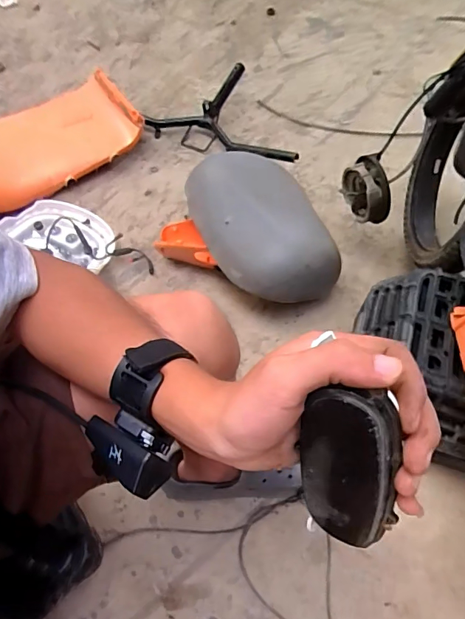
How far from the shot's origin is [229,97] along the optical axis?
126.3 centimetres

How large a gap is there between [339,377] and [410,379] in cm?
4.3

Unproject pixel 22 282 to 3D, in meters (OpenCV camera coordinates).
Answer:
(-0.154, -0.018, 0.319)

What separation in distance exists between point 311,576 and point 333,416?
0.593 metres

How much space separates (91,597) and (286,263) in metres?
0.649

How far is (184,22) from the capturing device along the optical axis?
1.438 meters

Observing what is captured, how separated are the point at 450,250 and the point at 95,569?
0.797 m

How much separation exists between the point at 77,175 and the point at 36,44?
0.568 meters

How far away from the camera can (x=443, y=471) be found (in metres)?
0.775

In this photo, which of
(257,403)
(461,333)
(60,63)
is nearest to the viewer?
(257,403)

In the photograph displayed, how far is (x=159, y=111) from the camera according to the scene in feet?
4.041

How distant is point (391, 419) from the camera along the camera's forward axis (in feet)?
0.709

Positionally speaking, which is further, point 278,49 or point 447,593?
point 278,49

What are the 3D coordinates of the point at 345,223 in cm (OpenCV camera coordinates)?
(25.8, -19.1, 107.1)

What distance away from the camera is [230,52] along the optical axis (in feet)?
4.535

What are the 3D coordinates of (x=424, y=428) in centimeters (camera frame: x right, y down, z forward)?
(9.5, 6.1, 22.3)

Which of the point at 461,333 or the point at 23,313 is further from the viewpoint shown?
the point at 461,333

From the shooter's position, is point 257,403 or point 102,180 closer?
point 257,403

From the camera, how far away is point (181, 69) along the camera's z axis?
133.2cm

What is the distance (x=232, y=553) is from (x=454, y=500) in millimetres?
392

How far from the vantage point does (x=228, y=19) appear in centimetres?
145.4

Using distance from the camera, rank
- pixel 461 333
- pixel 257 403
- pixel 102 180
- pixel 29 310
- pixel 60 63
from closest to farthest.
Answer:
pixel 257 403 → pixel 29 310 → pixel 461 333 → pixel 102 180 → pixel 60 63

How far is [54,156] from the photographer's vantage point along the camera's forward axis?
1.067m
